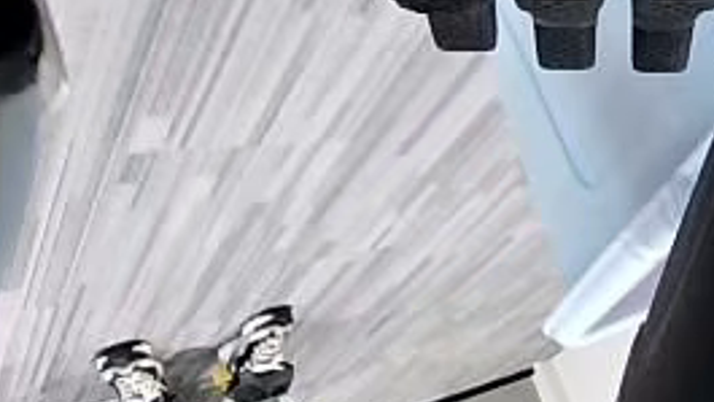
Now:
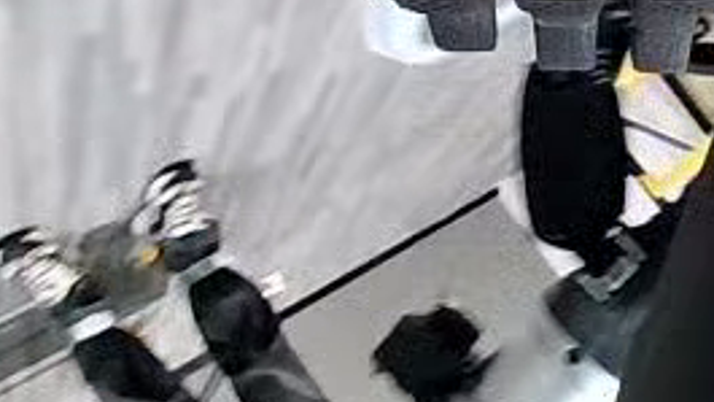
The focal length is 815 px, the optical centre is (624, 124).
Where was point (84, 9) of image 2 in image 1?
[270, 184]
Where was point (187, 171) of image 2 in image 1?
[284, 315]
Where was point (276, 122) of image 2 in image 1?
[370, 285]
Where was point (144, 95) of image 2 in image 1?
[280, 251]
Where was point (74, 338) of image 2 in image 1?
out of view
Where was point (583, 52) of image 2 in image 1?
on the gripper
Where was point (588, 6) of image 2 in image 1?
on the gripper
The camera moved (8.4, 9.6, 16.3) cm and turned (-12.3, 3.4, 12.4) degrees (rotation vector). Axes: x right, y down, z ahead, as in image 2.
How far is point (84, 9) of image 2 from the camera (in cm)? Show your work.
Match in image 1: (270, 184)
Lens distortion: small
Without the rotation = (270, 184) rotated by (12.3, -3.4, -12.4) degrees = (215, 91)
Disparity in x = 215 - 84 = 131 px
Pixels from centre = 215 - 624 = -409 px
Depth = (focal length * move right - pixels from centre * move ahead) / disparity = (815 * 8.4 - (-409) * 16.3) / 131 = (6846 - (-6666.7)) / 131 = 13512.7 / 131 = 103.2 cm
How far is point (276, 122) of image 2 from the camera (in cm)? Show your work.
Match in image 1: (370, 285)
Lens distortion: small
Without the rotation = (370, 285) rotated by (12.3, -3.4, -12.4) degrees = (345, 166)
Disparity in x = 345 - 276 = 69 px
Pixels from centre = 345 - 624 = -279 px
Depth = (focal length * move right - pixels from centre * move ahead) / disparity = (815 * 8.4 - (-279) * 16.3) / 69 = (6846 - (-4547.7)) / 69 = 11393.7 / 69 = 165.1 cm
